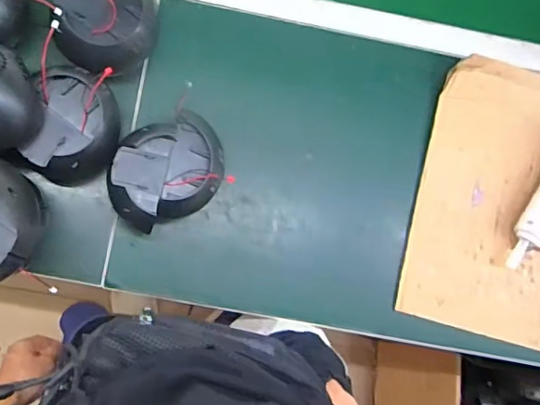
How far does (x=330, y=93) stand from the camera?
28.41 inches

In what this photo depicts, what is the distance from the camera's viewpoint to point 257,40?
0.692m

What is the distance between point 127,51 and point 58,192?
19.8cm

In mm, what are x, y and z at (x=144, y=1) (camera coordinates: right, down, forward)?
(-148, -238, 587)

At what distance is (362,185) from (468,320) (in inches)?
8.49

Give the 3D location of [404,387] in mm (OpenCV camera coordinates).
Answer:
(294, 424, 1327)

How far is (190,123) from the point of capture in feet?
1.989

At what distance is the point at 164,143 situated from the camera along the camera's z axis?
0.597 m

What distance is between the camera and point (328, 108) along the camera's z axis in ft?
2.366

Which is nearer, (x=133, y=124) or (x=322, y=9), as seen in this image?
(x=133, y=124)

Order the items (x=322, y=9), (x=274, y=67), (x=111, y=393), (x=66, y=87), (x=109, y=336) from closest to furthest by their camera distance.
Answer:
1. (x=111, y=393)
2. (x=109, y=336)
3. (x=66, y=87)
4. (x=274, y=67)
5. (x=322, y=9)

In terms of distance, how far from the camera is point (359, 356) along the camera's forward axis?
4.685ft

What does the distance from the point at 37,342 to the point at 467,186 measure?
60.6 centimetres

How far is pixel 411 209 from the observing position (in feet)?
2.455

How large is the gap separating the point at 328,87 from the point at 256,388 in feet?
1.381

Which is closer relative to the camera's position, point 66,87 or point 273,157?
point 66,87

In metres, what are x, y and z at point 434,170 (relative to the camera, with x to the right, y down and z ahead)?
(0.211, -0.046, 0.755)

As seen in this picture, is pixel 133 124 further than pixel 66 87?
Yes

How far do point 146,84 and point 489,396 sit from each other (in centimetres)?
106.8

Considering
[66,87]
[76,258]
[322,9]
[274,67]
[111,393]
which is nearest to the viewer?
[111,393]

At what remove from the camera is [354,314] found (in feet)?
2.366

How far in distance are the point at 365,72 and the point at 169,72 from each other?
265 mm

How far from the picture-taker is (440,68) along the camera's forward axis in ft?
2.491
